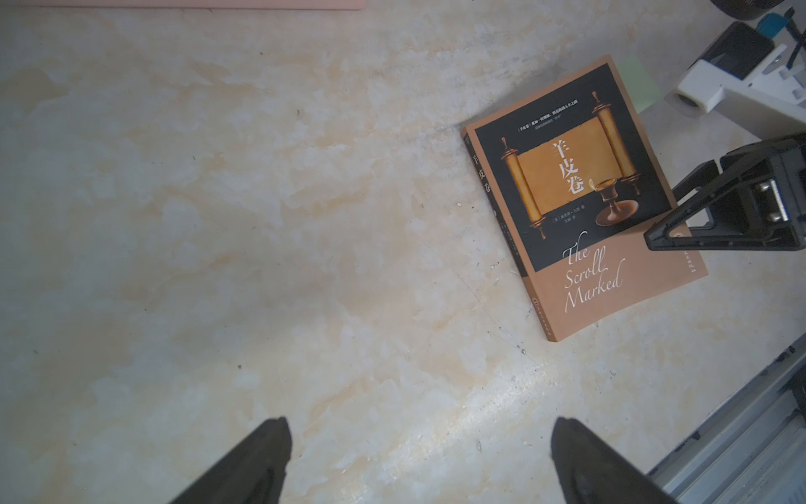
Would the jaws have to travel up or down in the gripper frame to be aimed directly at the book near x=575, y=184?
It's up.
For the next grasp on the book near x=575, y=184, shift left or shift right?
Right!
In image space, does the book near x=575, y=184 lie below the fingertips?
No.
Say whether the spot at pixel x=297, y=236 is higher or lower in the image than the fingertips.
In the image, the spot at pixel x=297, y=236 appears higher than the fingertips.
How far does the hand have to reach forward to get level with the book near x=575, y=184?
Close to 0.194 metres.
